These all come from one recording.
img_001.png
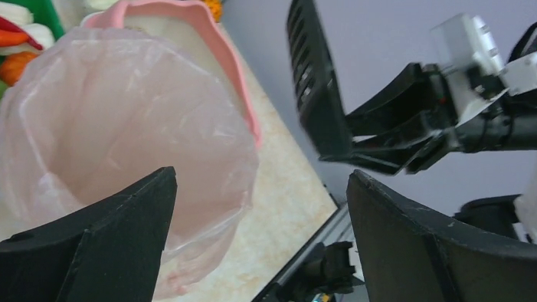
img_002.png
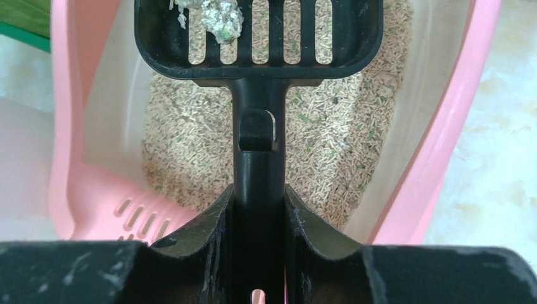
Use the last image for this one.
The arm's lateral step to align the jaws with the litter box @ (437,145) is 90 mm to the right.
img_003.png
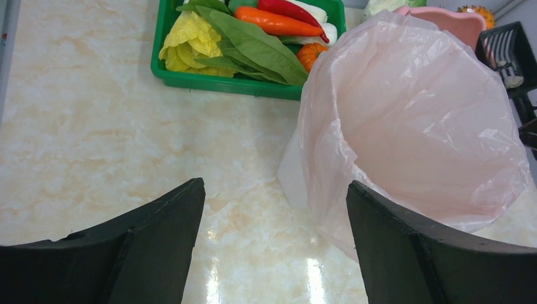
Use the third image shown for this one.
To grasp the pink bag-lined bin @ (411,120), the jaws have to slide right.
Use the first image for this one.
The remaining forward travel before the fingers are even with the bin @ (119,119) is 181 mm.
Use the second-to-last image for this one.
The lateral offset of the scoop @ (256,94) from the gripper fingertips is 1 mm to the left.
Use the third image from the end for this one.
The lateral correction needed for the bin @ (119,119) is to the left.
